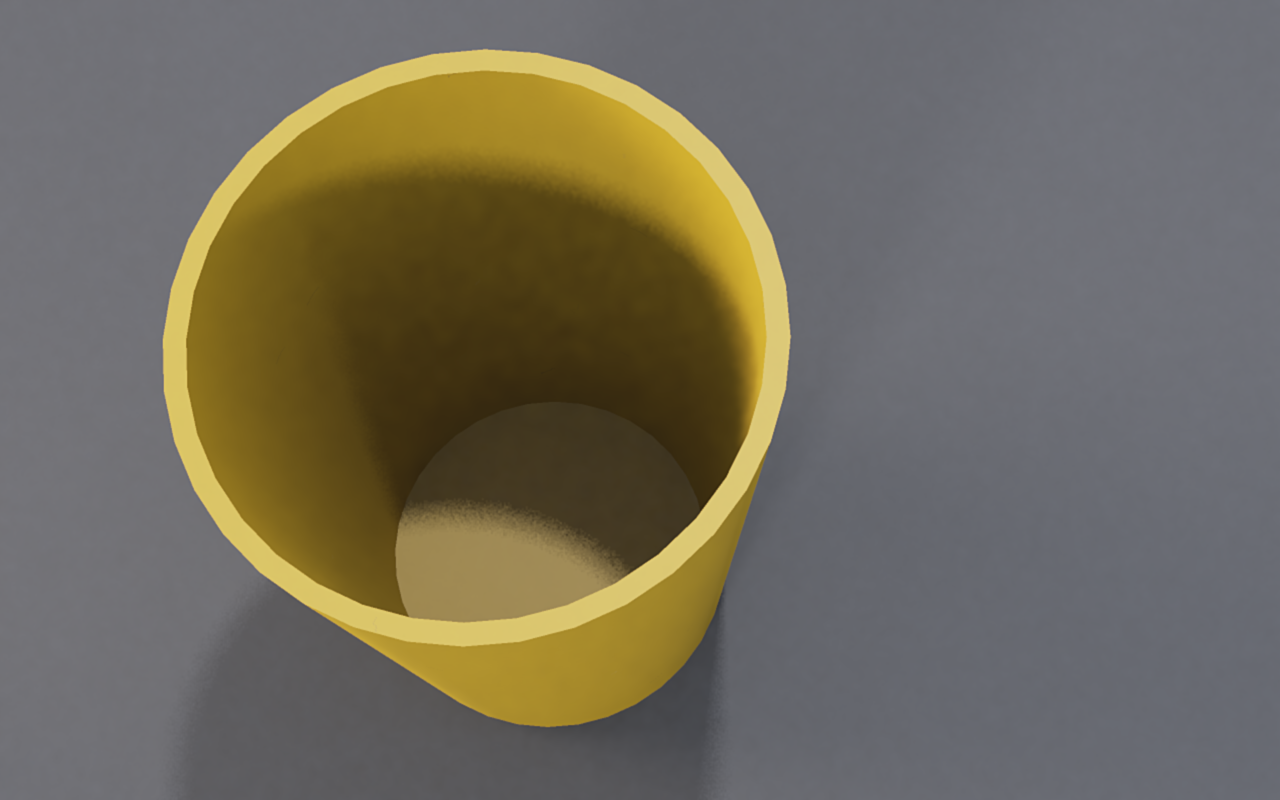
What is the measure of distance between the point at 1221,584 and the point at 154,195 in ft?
0.627

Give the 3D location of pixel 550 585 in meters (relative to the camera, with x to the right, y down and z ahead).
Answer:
(-0.014, 0.030, 0.470)

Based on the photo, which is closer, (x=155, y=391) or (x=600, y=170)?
(x=600, y=170)

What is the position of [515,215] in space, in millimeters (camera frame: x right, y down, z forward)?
(-18, -27, 421)

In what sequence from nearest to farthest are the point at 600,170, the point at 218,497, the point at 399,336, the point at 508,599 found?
the point at 218,497
the point at 600,170
the point at 399,336
the point at 508,599

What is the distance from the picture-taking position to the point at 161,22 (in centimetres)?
51.0

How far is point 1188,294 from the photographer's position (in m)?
0.483

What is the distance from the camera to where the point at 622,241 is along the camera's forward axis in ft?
1.374

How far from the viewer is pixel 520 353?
46.3 centimetres

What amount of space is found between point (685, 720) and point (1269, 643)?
9.4 centimetres

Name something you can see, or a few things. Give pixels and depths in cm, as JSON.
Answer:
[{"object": "cup", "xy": [486, 374], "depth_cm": 46.7}]

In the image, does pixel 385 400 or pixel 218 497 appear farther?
pixel 385 400

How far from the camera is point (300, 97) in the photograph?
0.504 meters

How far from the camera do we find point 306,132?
0.384m

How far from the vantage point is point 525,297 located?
1.460ft

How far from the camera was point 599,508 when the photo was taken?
47.4 centimetres

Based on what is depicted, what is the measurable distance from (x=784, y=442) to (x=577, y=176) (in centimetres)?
8.9

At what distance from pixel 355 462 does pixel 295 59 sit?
3.58 inches
